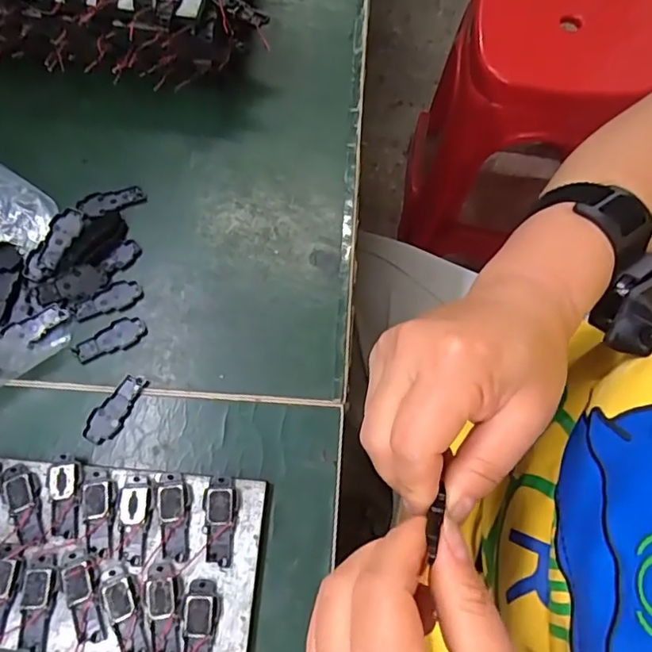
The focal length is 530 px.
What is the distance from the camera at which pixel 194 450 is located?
26.7cm

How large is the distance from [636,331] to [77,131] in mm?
348

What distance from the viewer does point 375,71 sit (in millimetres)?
1261

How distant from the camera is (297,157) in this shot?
1.080 feet

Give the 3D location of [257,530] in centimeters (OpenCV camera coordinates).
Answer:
(-3.2, 9.5, 24.8)

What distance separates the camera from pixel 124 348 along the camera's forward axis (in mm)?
287

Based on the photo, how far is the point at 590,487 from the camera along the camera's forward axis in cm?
22.9

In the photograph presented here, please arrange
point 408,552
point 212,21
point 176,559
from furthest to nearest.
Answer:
point 212,21 → point 176,559 → point 408,552

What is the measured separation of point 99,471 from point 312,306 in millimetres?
135

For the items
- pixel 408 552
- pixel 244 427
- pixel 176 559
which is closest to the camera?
pixel 408 552

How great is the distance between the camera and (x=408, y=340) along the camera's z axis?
0.719 feet

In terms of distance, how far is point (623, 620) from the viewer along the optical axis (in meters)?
0.195

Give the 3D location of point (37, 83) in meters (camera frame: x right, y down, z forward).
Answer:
(-0.193, -0.162, 0.357)

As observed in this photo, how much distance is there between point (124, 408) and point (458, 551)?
17.7 cm

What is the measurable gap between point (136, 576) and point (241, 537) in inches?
1.92

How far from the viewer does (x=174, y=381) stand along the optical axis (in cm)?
28.0

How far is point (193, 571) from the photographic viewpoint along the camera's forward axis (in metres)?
0.240

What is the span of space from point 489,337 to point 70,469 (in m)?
0.202

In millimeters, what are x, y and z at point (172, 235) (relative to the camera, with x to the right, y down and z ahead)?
(-90, -53, 313)

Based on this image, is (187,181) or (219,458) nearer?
(219,458)

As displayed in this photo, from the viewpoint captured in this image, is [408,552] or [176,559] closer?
[408,552]

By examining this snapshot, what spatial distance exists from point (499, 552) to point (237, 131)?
0.293 meters

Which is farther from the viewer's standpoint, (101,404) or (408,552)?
(101,404)
